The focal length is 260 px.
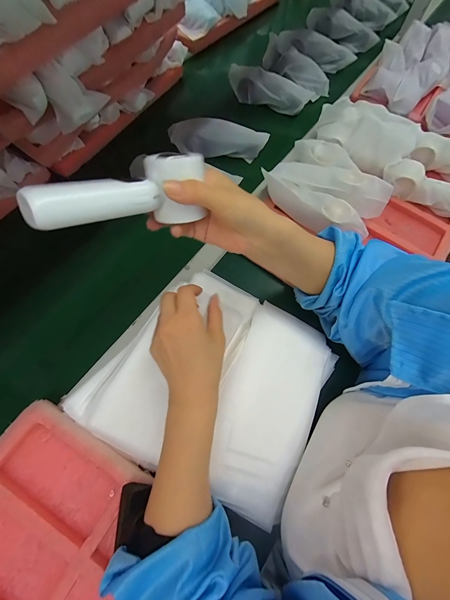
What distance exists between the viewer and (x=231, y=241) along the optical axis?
0.282m

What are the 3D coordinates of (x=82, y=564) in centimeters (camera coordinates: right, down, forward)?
(-15.4, 28.6, 28.4)

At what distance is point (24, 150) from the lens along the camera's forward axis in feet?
1.576

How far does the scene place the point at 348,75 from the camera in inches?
31.59

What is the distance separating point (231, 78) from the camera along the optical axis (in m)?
0.621

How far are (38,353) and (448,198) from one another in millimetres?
792

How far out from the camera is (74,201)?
181 millimetres

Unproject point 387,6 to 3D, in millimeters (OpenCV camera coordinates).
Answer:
(488, -884, 788)

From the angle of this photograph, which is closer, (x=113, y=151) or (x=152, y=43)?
(x=152, y=43)

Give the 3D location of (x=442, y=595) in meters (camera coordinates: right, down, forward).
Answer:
(0.124, 0.169, 0.149)

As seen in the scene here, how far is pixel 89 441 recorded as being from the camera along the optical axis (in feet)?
1.101

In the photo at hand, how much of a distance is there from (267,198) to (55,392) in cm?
51.0

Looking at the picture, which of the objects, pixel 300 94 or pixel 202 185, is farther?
pixel 300 94

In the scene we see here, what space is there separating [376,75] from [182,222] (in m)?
0.678

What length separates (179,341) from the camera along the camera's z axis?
279 mm

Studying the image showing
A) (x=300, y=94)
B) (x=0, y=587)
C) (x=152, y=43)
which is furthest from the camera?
(x=300, y=94)

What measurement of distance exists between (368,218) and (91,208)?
480mm

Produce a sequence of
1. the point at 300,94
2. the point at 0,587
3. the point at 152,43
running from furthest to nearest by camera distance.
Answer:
the point at 300,94, the point at 152,43, the point at 0,587

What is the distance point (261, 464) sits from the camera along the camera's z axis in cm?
32.5

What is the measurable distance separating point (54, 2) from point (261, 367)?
0.590 meters

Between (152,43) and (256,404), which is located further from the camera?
(152,43)

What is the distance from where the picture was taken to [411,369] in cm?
22.7

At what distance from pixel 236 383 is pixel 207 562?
0.588 ft
